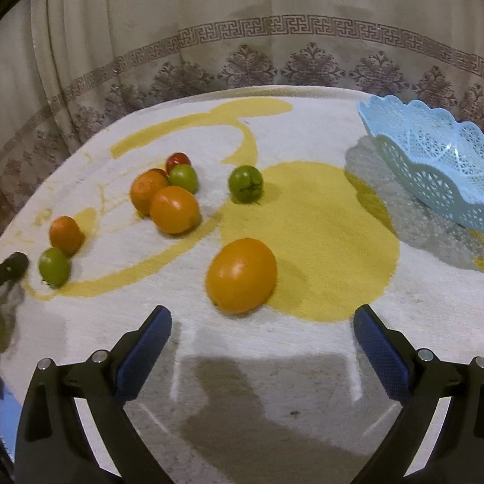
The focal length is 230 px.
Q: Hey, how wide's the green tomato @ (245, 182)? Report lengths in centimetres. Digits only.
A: 2.8
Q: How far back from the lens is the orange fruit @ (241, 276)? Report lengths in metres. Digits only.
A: 0.111
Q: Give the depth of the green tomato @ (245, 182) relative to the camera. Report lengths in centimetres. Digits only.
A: 17.4
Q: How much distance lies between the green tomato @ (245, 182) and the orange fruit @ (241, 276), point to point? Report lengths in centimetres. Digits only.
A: 9.0
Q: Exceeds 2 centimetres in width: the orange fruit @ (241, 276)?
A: yes
